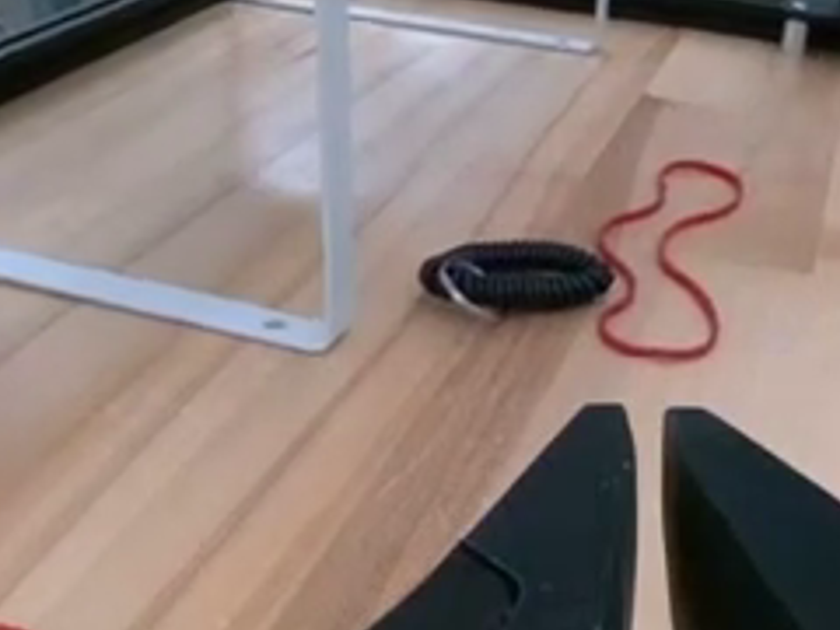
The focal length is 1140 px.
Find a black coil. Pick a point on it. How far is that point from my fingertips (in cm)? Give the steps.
Where the fingertips would meet: at (653, 467), depth ≈ 11.0 cm
Black coil: at (505, 274), depth ≈ 35.5 cm
Forward = object depth - fingertip depth = 35.5 - 11.0 = 24.5 cm
Right of the fingertips ≈ -2.4 cm
Down from the fingertips ≈ -1.7 cm
Straight-line distance = √(forward² + right² + down²) = √(24.5² + (-2.4)² + (-1.7)²) = 24.7 cm
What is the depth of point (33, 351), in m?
0.318
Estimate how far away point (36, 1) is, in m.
2.729
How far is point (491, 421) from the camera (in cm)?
30.2
